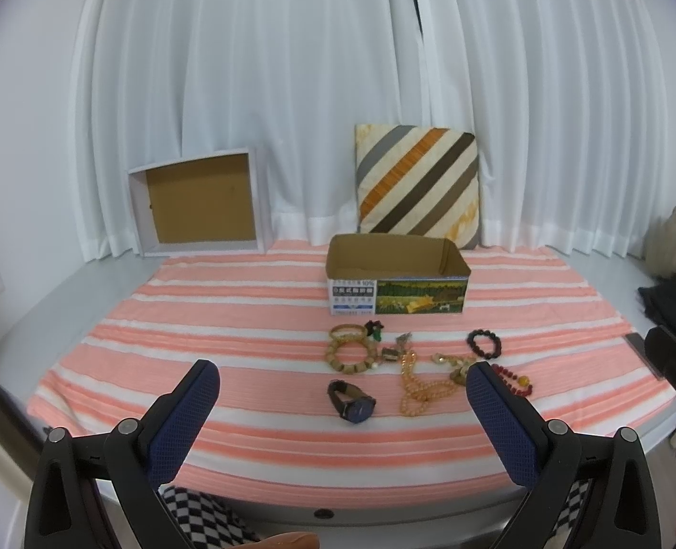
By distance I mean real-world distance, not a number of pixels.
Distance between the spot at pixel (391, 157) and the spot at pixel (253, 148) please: Approximately 15.4 in.
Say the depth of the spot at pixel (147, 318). Approximately 22.0 in.
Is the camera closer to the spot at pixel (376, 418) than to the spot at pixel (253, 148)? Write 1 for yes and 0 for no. 1
